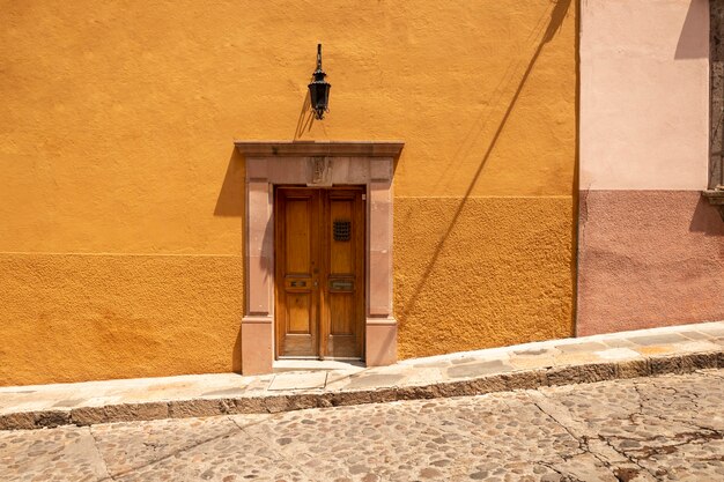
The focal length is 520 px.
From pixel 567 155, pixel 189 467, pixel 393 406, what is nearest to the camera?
pixel 189 467

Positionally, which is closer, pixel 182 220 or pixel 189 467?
pixel 189 467

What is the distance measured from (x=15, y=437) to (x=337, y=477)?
3.33 metres

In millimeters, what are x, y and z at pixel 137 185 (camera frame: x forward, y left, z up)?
(5910, 2547, 628)

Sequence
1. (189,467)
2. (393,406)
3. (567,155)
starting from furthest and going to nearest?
1. (567,155)
2. (393,406)
3. (189,467)

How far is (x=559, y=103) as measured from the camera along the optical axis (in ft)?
19.9

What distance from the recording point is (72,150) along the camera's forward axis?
5.90 meters

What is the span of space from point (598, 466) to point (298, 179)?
13.0 feet

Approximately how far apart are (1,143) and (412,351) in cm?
524

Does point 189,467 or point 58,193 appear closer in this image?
point 189,467

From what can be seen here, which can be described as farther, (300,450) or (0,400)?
(0,400)

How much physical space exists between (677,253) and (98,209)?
6790 mm

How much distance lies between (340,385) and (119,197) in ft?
10.7

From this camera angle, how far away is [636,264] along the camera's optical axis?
6.21 metres

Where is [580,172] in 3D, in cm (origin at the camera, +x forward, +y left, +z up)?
(612, -255, 80)

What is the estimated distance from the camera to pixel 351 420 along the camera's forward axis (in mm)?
4895

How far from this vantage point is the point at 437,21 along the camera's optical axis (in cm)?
595

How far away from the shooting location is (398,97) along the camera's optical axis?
595 centimetres

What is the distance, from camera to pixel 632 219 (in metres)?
6.21

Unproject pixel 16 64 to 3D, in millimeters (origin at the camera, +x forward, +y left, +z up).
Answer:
(5879, 3888, 1993)

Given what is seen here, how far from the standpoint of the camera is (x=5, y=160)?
5918 millimetres

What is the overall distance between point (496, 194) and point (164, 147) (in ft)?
12.5

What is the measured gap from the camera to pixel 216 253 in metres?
5.95
